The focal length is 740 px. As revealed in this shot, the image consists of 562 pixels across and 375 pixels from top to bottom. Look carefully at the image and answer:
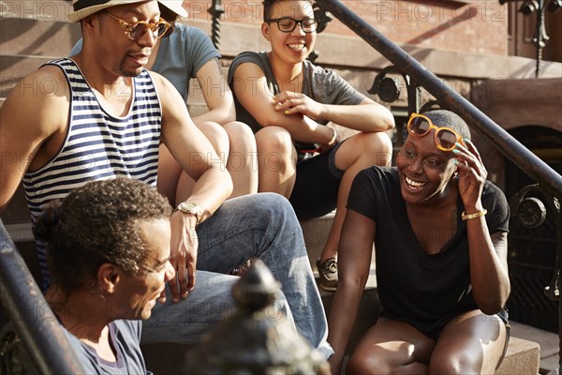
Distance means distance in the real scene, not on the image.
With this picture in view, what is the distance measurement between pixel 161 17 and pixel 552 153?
5508 millimetres

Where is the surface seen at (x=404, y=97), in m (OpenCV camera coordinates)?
(1.14, -0.83, 6.84)

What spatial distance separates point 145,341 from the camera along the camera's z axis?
7.89 feet

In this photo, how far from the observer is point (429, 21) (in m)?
8.41

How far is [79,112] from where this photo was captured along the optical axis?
2373 millimetres

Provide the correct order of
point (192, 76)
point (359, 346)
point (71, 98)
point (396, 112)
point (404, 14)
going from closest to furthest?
point (71, 98) → point (359, 346) → point (192, 76) → point (396, 112) → point (404, 14)

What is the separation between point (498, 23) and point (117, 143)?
7.53 meters

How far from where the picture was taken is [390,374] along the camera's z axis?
2.74m

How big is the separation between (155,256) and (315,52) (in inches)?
110

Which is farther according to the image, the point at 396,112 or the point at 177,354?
the point at 396,112

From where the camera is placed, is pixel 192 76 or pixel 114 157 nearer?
pixel 114 157

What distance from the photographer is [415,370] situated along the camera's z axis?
9.20ft

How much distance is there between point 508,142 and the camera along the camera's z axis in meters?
3.15

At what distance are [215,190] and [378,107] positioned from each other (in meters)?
1.24

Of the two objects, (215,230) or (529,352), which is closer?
(215,230)

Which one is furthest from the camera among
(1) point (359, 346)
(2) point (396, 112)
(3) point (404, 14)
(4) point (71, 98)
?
(3) point (404, 14)

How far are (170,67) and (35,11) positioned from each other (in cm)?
159

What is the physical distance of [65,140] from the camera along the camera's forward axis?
7.66 ft

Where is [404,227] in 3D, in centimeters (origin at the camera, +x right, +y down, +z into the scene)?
(51, 16, 306)

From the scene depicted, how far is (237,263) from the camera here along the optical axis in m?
2.62

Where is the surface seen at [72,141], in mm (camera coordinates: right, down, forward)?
(-662, -147, 2348)

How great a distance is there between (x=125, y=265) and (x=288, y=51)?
1.99m

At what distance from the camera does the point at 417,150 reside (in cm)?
300
